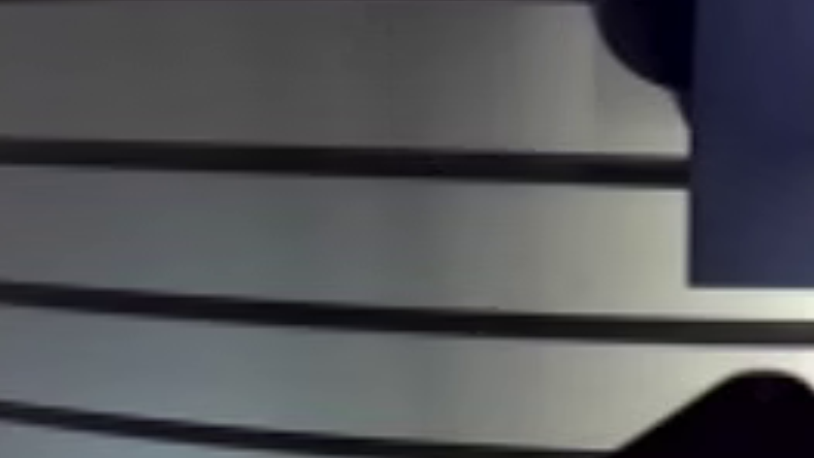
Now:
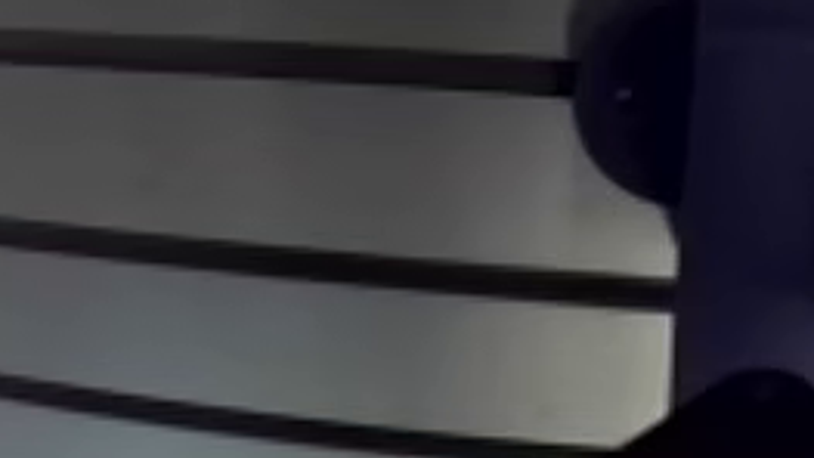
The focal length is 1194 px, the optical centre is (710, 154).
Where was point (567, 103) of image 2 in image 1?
[587, 4]
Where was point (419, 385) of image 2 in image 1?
[461, 267]
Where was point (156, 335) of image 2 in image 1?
[220, 238]
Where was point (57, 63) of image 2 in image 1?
out of view
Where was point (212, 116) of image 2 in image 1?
[270, 34]
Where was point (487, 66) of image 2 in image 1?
out of view
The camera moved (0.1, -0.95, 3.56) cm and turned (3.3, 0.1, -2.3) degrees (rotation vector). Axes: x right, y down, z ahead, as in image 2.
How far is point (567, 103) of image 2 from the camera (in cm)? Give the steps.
In image 1: (587, 4)
Lens distortion: small
With the camera's turn undone = (587, 4) rotated by (-3.3, -0.1, 2.3) degrees = (590, 69)
Parallax in y = 69 - 103 = -34 px
Pixels from centre = 69 - 154 = -85 px
Depth = (focal length * move down - pixels from centre * move ahead) / parallax = (1194 * (-0.95) - (-85) * 3.56) / (-34) = (-1134.3 - (-302.6)) / (-34) = -831.7 / (-34) = 24.5 cm
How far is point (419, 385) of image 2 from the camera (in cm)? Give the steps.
In image 1: (461, 267)
Lens distortion: too large to triangulate
Depth: about 27.5 cm
